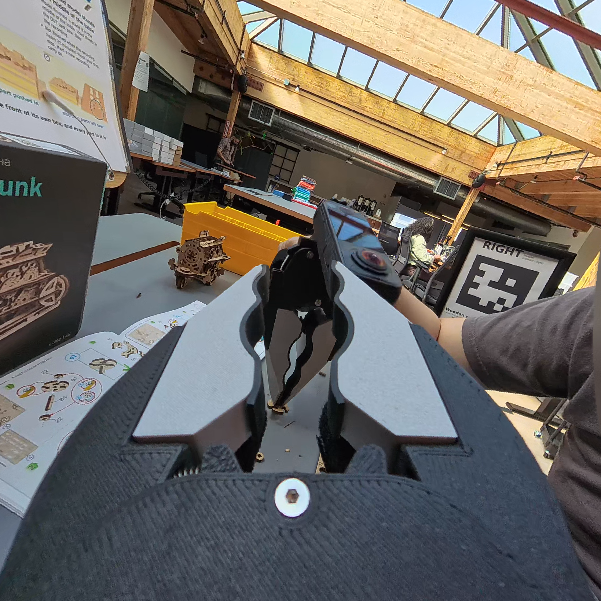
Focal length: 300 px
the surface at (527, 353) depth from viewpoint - 36 centimeters.
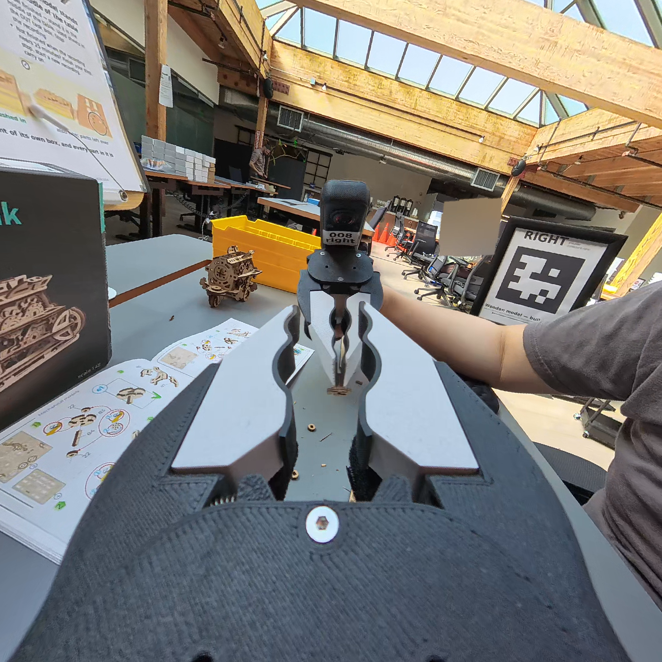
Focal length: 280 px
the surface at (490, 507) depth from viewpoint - 6 centimeters.
